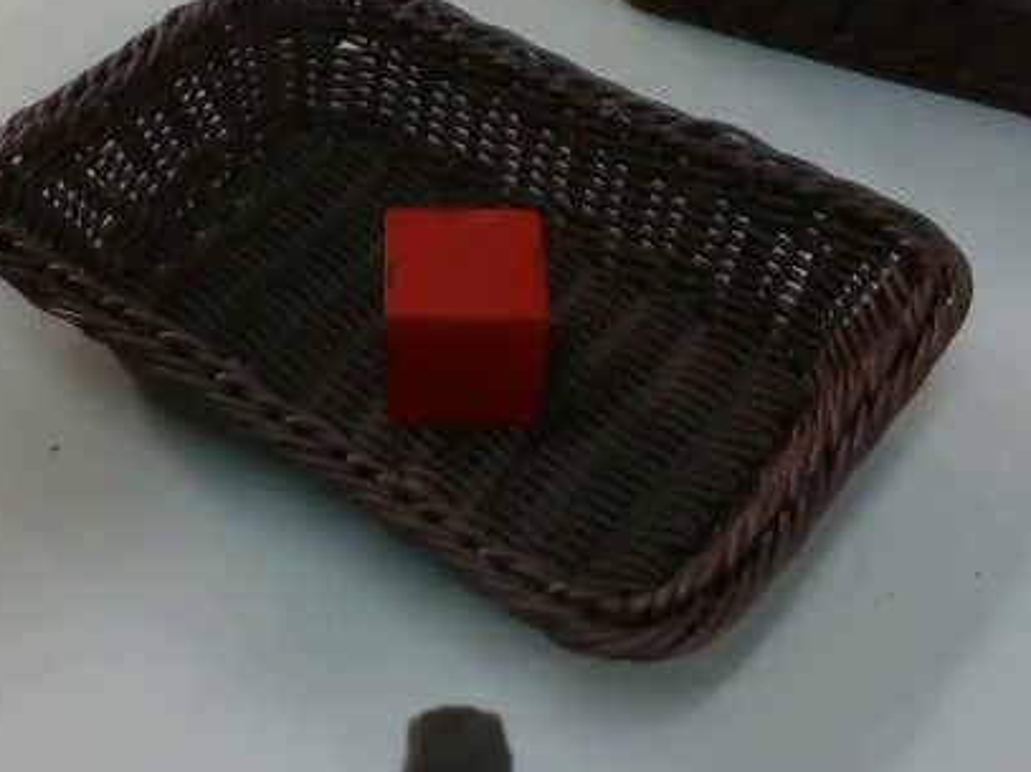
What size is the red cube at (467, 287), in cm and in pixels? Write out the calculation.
Physical span ~ 6.8 cm
Opposite edges: (467, 208), (467, 421)
Span in the image = 421 - 208 = 213 px
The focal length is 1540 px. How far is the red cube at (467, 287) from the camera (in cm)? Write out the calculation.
Depth = focal length * physical span / span in the image = 1540 * 6.8 / 213 = 49.2 cm
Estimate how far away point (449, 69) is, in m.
0.56
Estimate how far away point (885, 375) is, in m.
0.44
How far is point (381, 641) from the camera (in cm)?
45.7
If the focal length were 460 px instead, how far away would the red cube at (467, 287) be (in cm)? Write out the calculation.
Depth = focal length * physical span / span in the image = 460 * 6.8 / 213 = 14.7 cm
